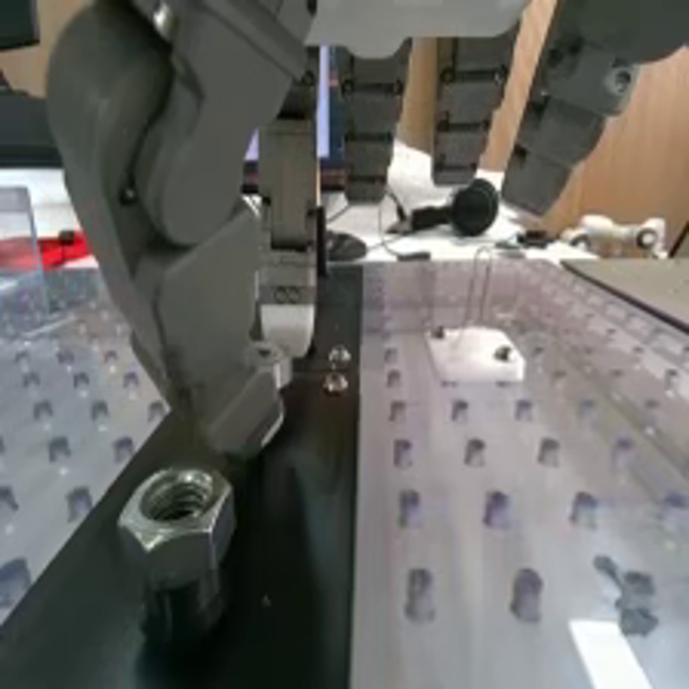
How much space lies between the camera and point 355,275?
32.7 centimetres

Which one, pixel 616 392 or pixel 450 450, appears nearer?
pixel 450 450

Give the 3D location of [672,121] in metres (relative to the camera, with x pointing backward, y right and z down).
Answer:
(-2.421, 1.870, -0.967)

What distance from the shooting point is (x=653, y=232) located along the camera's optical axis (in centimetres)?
227.5

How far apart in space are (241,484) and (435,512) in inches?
2.13

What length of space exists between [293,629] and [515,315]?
8.65 inches

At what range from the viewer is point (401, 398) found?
173 millimetres

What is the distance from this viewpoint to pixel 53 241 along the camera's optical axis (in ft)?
2.962

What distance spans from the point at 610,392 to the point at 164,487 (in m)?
0.171

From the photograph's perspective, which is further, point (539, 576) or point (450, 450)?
point (450, 450)

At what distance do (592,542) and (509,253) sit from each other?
0.739m

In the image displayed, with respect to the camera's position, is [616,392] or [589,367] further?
[589,367]

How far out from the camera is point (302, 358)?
0.611 ft

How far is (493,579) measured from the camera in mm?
99

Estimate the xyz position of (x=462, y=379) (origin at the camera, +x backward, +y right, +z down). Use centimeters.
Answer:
(-18.5, 5.0, 1.2)

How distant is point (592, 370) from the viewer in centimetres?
19.2

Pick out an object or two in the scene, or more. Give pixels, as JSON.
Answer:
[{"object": "hexagonal metal fitting", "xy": [179, 515]}]

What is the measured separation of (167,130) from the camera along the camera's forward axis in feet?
0.204
